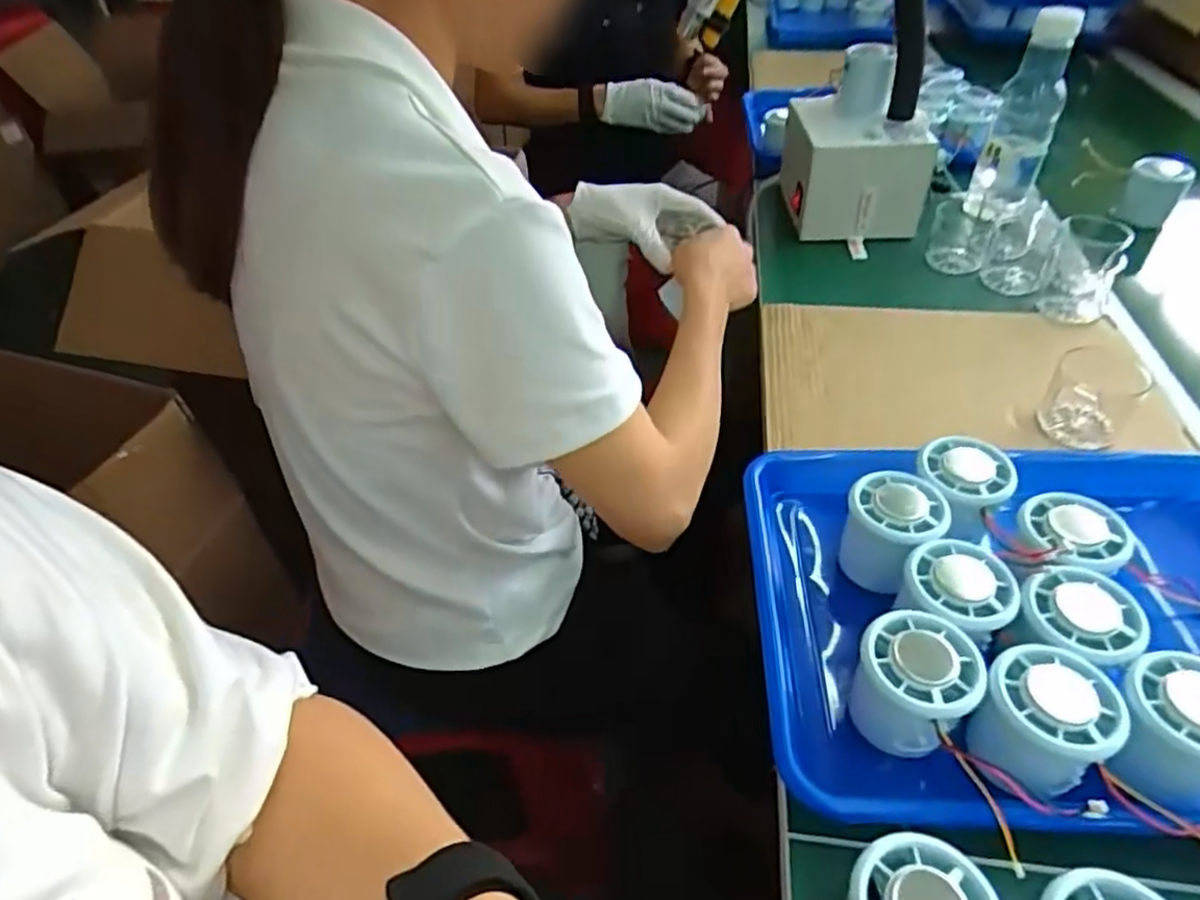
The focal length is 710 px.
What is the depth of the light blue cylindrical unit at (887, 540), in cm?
43.9
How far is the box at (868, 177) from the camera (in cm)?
79.6
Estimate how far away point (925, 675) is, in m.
0.340
